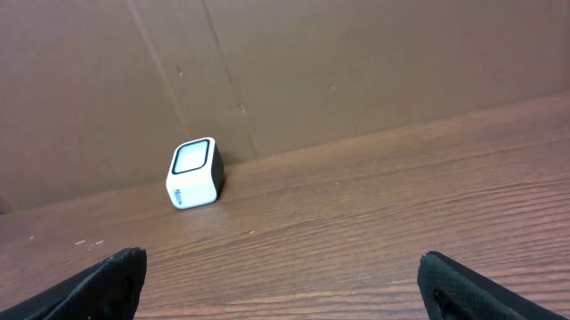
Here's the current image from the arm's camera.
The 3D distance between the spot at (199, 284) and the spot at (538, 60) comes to 0.69 m.
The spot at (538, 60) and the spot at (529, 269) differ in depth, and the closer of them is the spot at (529, 269).
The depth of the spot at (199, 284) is 0.36 m.
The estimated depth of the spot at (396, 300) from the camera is 0.27 m.
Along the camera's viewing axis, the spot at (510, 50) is 0.52 m out.
